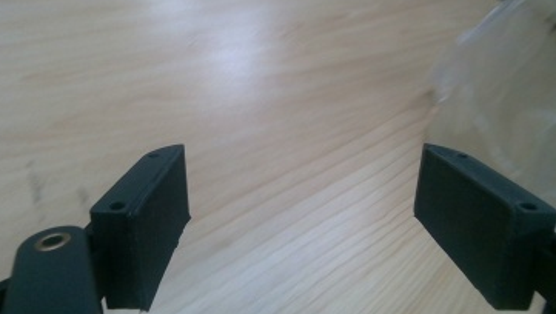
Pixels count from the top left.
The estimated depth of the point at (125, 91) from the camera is 23.9 centimeters.
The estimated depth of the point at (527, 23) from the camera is 16.8 centimeters.
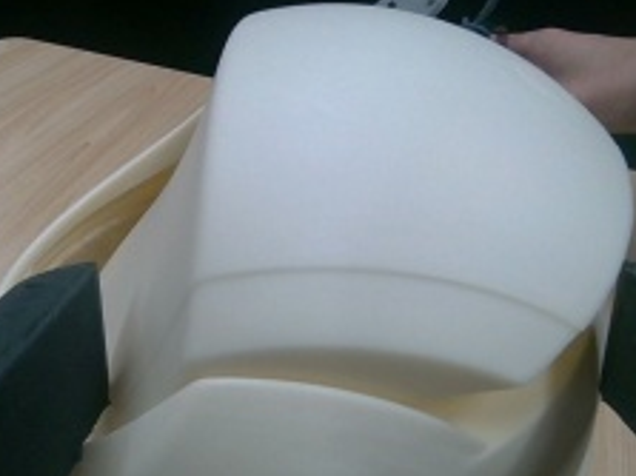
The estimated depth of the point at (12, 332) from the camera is 7.3 centimeters.
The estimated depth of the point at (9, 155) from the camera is 42.3 centimeters.
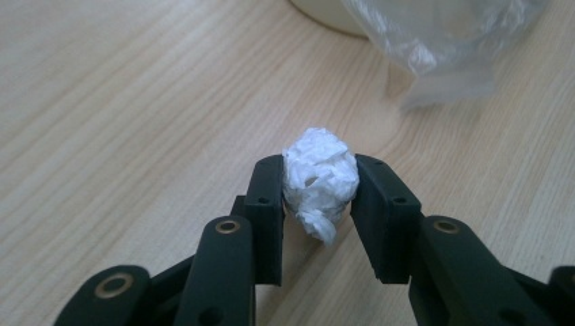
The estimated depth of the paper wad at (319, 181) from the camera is 8.9 centimeters.
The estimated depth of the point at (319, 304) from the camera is 11.1 centimeters.
